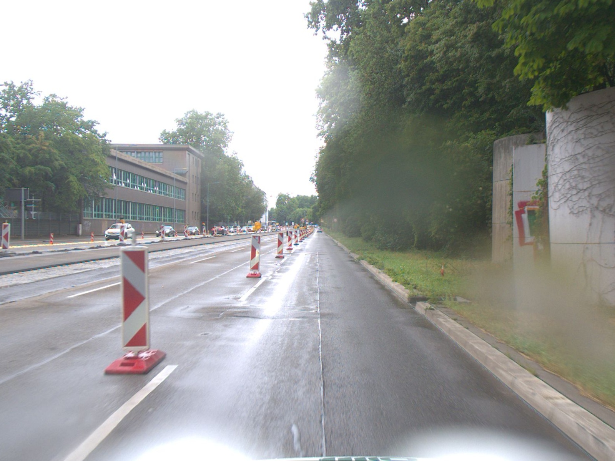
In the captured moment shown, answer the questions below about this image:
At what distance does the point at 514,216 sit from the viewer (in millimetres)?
21164

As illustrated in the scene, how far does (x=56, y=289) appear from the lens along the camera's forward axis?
1476cm

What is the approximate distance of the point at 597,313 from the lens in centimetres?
1083

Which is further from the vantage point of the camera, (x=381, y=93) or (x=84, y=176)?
(x=84, y=176)

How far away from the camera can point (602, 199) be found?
41.1 ft

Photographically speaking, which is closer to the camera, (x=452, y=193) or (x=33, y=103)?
(x=452, y=193)

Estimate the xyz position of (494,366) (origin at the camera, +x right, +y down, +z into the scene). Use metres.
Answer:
(2.07, 1.44, 6.78)

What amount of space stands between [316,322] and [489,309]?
3.05m

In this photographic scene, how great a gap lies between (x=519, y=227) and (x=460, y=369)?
1523 cm

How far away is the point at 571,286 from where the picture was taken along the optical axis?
13.5m

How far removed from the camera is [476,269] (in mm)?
18529

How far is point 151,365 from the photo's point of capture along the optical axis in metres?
6.77

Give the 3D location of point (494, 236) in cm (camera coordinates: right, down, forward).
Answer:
(718, 23, 2350)

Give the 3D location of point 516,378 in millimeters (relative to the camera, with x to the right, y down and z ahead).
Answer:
(2078, 1403, 6087)

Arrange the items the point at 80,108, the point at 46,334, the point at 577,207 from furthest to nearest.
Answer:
1. the point at 80,108
2. the point at 577,207
3. the point at 46,334

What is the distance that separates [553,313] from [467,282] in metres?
4.53

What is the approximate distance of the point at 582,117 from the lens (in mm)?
12942

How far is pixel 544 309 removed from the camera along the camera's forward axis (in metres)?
11.1

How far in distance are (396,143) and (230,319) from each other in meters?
25.1

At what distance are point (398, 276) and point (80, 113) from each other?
57.1m

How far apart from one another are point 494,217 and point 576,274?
10439 mm

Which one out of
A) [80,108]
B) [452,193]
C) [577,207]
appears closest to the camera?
[577,207]

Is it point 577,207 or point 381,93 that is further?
point 381,93
